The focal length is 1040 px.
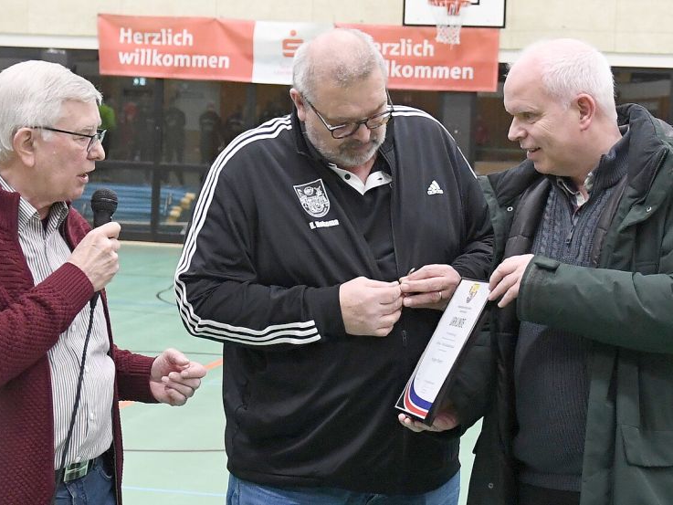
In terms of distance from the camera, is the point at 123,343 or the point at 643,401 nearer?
the point at 643,401

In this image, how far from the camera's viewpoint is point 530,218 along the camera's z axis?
2.50 m

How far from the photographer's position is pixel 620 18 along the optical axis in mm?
12918

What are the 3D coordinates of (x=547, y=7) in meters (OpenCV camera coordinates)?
(2.63, -3.06, 13.05)

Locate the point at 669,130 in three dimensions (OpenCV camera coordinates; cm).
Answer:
(74, -27, 233)

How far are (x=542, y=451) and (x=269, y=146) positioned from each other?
96cm

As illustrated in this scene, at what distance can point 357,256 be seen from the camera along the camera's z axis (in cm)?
246

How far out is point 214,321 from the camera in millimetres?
2400

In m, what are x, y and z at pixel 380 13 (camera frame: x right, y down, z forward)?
(0.56, -3.07, 13.36)

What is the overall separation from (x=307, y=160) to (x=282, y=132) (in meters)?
0.11

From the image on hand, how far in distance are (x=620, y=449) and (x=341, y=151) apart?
915mm

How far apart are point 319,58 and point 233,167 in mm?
328

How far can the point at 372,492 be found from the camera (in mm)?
2450

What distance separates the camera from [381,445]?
8.03ft

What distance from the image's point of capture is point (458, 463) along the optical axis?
8.85 ft

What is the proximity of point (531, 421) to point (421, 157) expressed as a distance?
0.70 meters

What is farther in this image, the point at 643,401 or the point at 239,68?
the point at 239,68

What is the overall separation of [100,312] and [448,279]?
0.84m

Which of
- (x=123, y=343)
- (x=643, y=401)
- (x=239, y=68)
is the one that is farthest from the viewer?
(x=239, y=68)

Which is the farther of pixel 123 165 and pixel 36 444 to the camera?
pixel 123 165

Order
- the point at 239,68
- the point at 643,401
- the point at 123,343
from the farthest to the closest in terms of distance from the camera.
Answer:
the point at 239,68, the point at 123,343, the point at 643,401

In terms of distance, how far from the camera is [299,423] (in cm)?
244

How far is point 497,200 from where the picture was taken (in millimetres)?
2650
